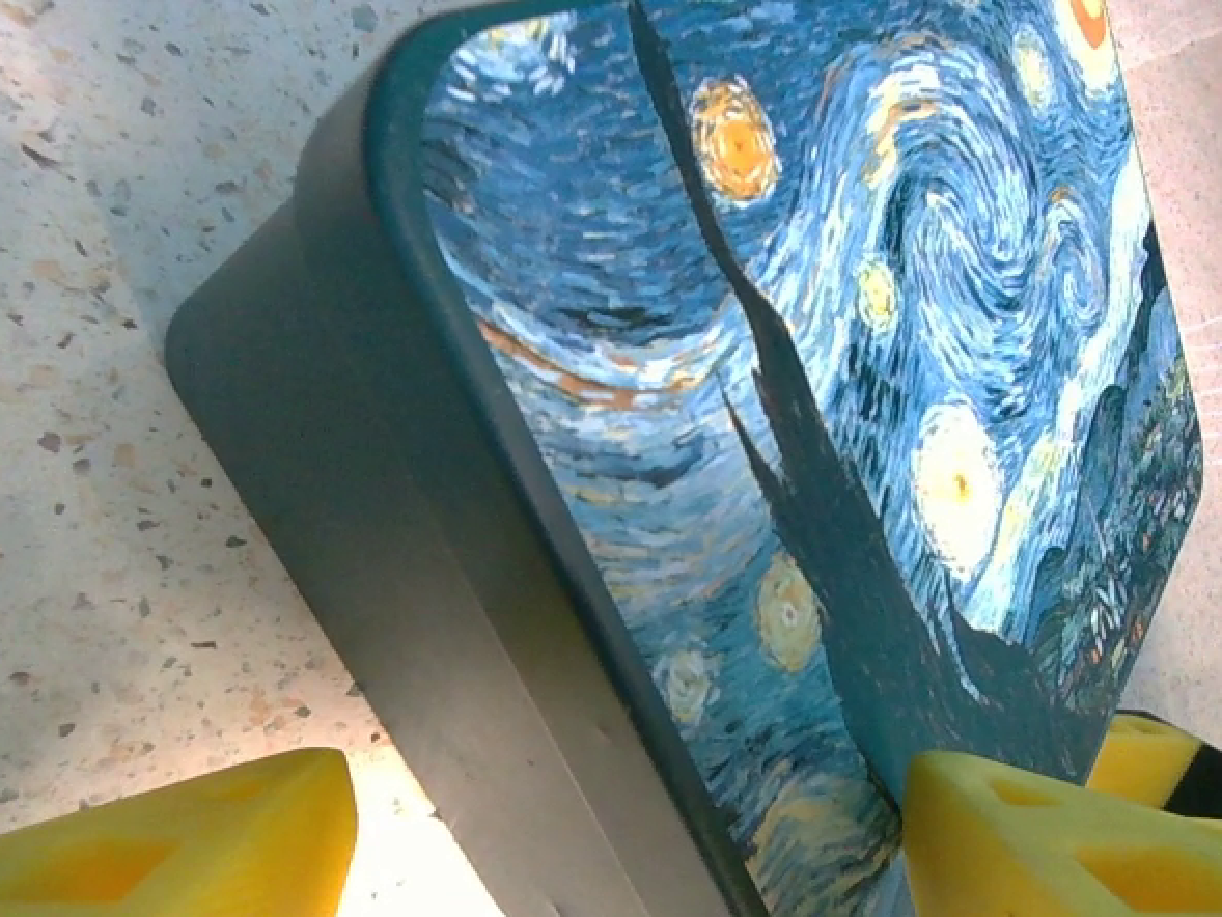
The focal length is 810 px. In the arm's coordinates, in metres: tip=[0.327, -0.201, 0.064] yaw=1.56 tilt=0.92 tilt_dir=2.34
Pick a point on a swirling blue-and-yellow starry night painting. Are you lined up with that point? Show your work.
Swirling blue-and-yellow starry night painting: at (808, 270)
Spot straight below the gripper: (622, 793)
Error right in the picture ≈ 0.005 m
Error up in the picture ≈ 0.058 m
Picture right, in the arm's axes = (cos(yaw), sin(yaw)) = (cos(1.56), sin(1.56)) = (0.011, 1.000)
Picture up, in the arm's axes = (-sin(yaw), cos(yaw)) = (-1.000, 0.011)
Move = error right × picture right + error up × picture up = 0.005 × (0.011, 1.000) + 0.058 × (-1.000, 0.011) = (-0.058, 0.006) m
New position = tip + move = (0.327, -0.201) + (-0.058, 0.006) = (0.269, -0.195) m
Distance to move = √((-0.058)² + 0.006²) = 0.058 m
Lined up (within 0.02 m)? 0.058 ≥ 0.02, so no
